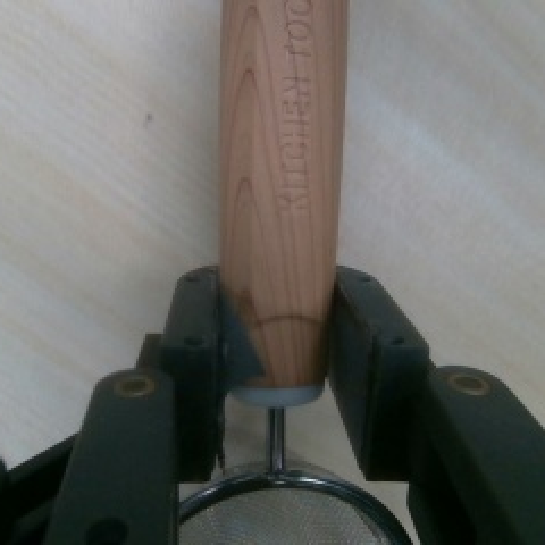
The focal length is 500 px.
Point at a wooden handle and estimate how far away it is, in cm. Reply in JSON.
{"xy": [284, 35], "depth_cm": 8.1}
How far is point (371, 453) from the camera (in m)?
0.079
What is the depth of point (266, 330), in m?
0.091
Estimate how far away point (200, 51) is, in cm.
12.5
